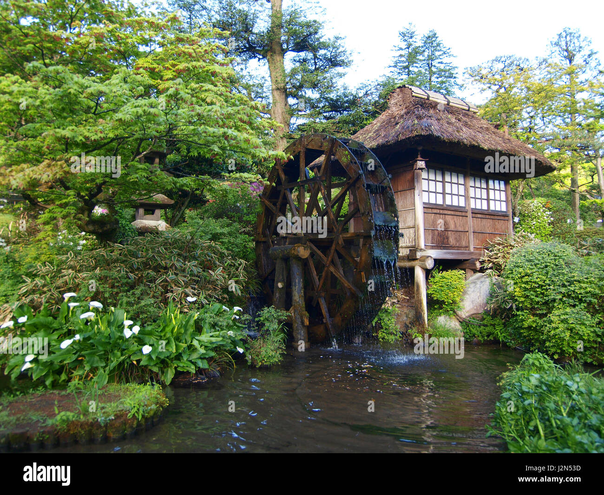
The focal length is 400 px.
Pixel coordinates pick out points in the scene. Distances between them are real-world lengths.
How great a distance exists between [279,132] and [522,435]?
14.5 m

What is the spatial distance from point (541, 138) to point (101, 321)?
15.5m

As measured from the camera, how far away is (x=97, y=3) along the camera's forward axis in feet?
19.9

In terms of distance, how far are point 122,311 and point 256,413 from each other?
7.44ft

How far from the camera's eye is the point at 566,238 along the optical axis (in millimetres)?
11609

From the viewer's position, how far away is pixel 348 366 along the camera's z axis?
681cm

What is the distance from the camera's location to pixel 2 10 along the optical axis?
5168 mm

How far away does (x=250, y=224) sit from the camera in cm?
1113

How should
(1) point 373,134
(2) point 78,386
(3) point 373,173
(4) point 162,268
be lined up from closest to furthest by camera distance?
1. (2) point 78,386
2. (4) point 162,268
3. (3) point 373,173
4. (1) point 373,134

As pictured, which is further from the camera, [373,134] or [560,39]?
[560,39]

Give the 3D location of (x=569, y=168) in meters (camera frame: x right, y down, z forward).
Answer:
(15.31, -4.49, 22.66)

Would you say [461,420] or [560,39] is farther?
[560,39]

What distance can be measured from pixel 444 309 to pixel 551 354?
8.58 feet

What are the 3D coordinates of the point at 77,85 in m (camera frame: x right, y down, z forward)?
(-2.65, -1.91, 4.68)

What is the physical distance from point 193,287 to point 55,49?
4051mm

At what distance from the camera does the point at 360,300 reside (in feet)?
26.3

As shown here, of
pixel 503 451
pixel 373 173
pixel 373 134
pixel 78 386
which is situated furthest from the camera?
pixel 373 134

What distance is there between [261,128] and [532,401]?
5853 millimetres

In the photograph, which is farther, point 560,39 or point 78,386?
point 560,39

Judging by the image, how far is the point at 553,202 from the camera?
15.1m

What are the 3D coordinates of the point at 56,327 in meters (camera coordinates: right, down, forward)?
(-3.24, 1.06, 5.24)

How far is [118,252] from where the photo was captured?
22.3 ft

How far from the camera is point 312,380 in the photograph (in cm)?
601
